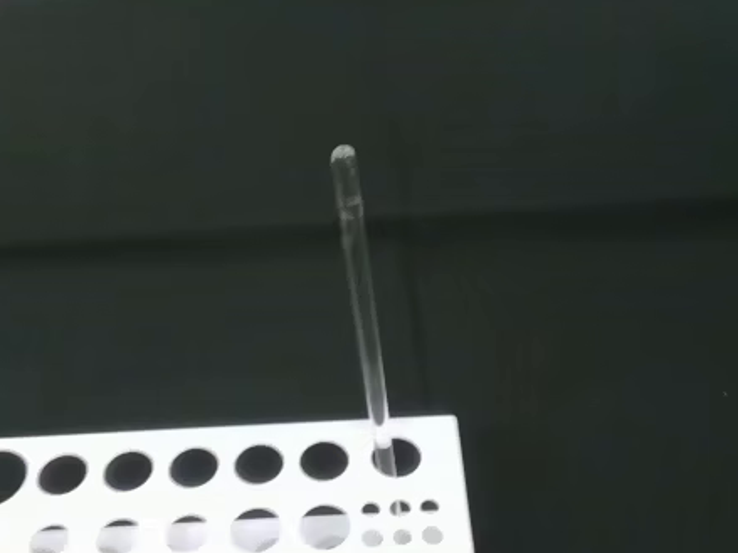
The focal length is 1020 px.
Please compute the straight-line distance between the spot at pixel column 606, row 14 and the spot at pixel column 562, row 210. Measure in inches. roughly 9.7 in
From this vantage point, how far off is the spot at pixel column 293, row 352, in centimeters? It's roughly 60.3 cm from the lens.
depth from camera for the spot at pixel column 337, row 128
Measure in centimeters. It's about 75.5 cm away.
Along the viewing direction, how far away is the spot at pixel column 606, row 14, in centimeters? Its depth is about 85.3 cm.
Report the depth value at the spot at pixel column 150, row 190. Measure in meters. It's about 0.710 m away.
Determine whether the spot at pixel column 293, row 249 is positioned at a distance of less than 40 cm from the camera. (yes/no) no
